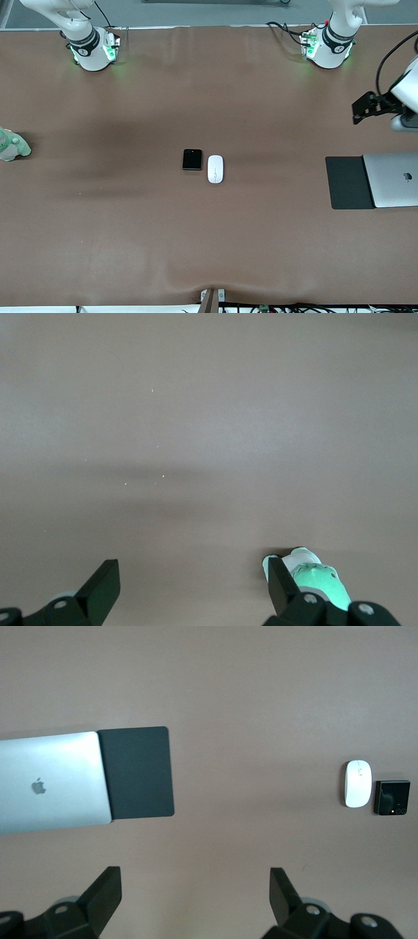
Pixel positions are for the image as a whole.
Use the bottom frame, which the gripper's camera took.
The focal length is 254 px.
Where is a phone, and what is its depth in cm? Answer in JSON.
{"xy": [391, 798], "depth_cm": 60.0}
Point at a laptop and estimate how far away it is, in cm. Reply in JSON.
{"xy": [52, 783], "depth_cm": 56.7}
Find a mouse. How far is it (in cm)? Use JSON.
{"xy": [358, 784], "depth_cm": 57.9}
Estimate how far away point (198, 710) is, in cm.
56.3
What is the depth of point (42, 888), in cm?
61.5
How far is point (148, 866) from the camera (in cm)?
61.6
